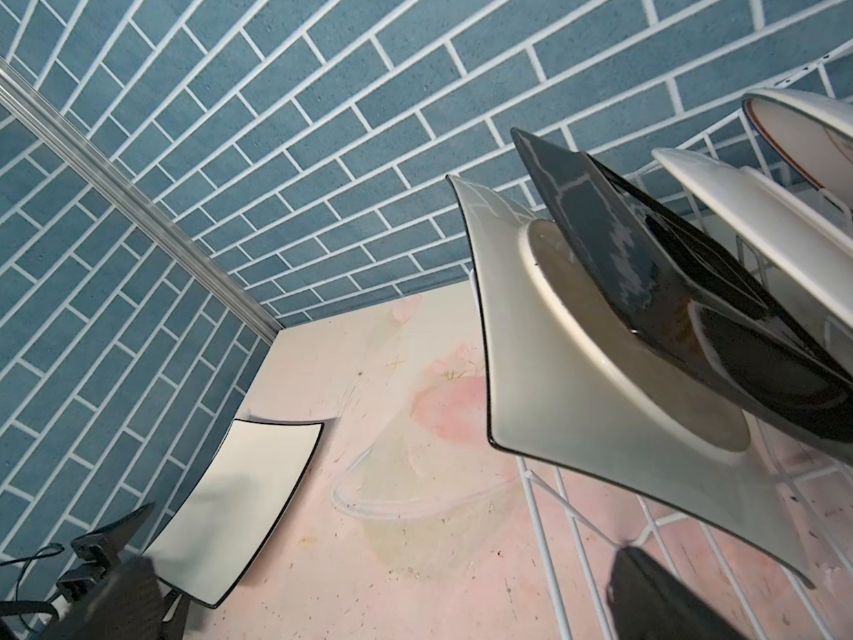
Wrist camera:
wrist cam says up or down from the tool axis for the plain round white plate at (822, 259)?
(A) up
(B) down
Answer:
A
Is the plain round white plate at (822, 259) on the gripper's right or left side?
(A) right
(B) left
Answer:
A
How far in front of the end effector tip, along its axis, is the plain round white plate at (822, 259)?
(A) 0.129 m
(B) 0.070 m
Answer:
A
